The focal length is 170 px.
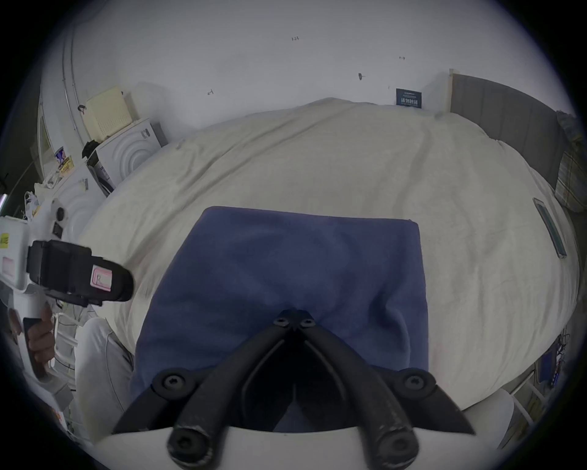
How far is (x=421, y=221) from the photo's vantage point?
0.537 ft

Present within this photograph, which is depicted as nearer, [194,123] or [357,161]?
[357,161]

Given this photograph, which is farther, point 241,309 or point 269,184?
point 269,184

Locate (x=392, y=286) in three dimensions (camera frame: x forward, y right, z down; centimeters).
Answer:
(11.0, 7.2, 3.8)

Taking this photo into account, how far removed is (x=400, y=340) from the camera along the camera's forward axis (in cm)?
8.8

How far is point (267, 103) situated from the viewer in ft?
2.95

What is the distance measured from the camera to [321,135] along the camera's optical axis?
1.207 ft

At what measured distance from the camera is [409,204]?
0.600ft

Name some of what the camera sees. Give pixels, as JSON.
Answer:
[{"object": "phone", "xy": [549, 229]}]

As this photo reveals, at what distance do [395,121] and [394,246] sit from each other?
52.1 centimetres

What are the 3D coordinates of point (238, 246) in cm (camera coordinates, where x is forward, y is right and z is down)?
(14.1, -4.6, 0.9)

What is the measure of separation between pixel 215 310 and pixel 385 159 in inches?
12.66

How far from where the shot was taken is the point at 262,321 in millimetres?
112

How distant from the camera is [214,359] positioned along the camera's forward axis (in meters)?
0.09

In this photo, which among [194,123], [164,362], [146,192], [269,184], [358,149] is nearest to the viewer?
[164,362]

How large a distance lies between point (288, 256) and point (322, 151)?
251mm

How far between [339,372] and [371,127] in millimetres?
503

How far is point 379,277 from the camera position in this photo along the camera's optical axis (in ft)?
0.38
